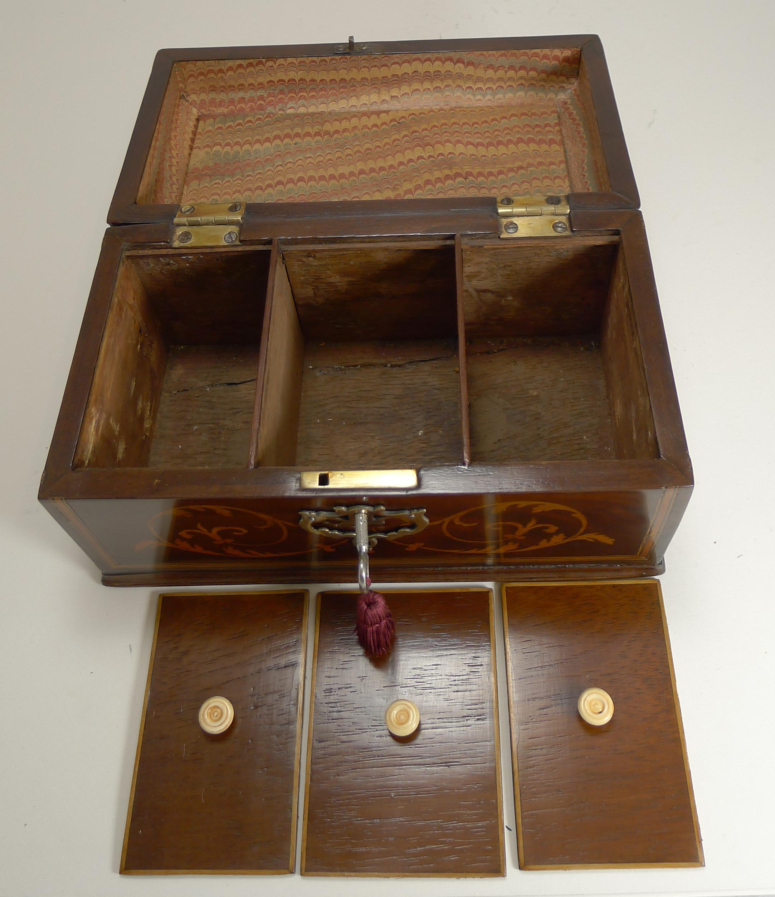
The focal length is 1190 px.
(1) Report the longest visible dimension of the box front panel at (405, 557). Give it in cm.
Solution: Estimated 28.5 cm.
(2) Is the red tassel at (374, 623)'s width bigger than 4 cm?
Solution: no
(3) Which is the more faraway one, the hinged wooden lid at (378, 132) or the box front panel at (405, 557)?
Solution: the hinged wooden lid
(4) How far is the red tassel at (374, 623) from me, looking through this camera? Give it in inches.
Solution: Maybe 22.0 in.
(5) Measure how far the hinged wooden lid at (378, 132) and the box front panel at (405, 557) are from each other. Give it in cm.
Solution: It comes to 26.2 cm.
